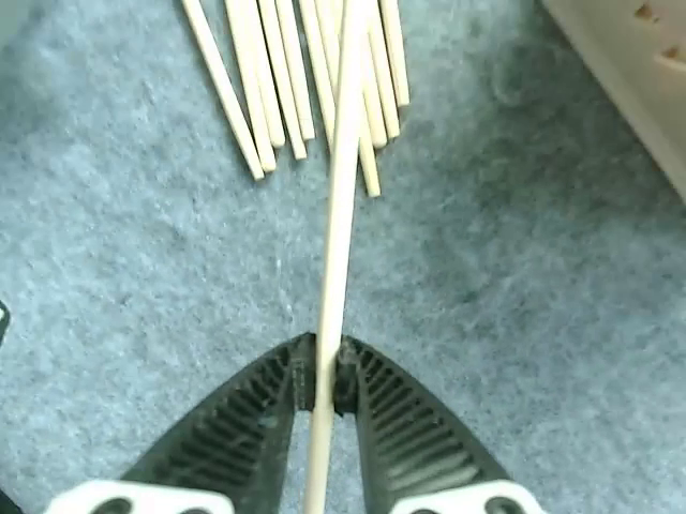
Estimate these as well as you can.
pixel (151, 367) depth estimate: 7.3 in.
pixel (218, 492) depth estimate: 3.0 in.
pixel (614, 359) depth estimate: 7.5 in.
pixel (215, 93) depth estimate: 7.1 in.
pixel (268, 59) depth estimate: 7.1 in.
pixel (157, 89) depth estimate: 7.1 in.
